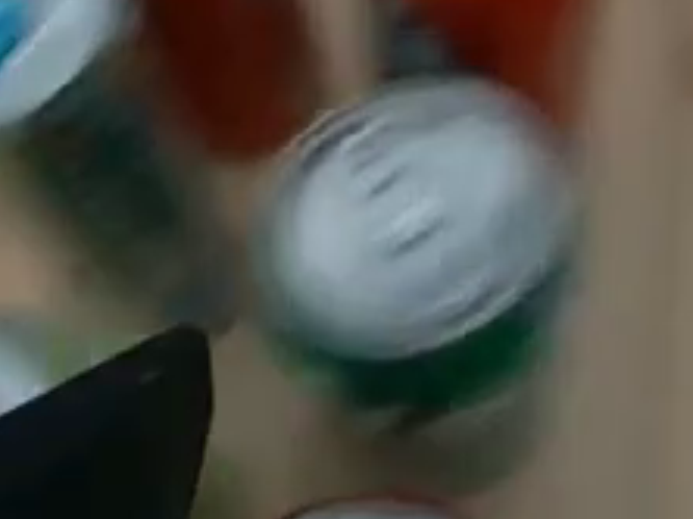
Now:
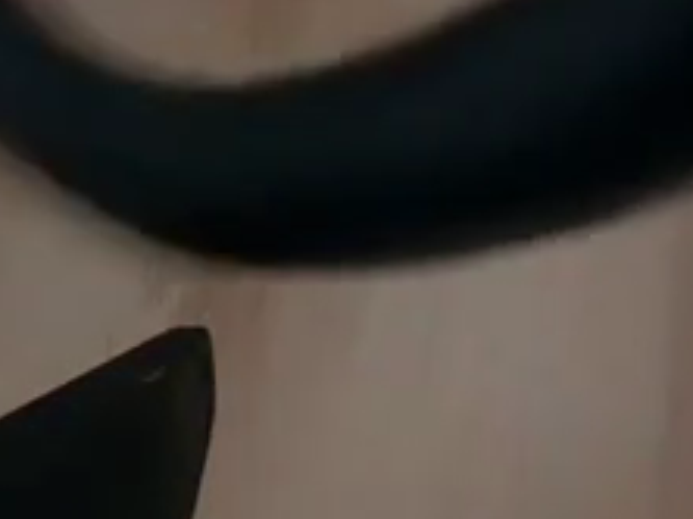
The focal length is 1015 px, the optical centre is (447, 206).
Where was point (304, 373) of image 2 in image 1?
out of view
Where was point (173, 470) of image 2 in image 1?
on the gripper
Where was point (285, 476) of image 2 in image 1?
out of view
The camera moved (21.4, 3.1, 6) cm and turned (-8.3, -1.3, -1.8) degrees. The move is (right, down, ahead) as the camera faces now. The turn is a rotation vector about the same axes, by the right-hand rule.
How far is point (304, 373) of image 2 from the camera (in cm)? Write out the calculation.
In image 1: out of view, so can't triangulate
Estimated depth ≈ 25.7 cm
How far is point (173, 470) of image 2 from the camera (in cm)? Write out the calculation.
In image 1: it moves with the camera, so can't triangulate
Estimated depth ≈ 9.4 cm
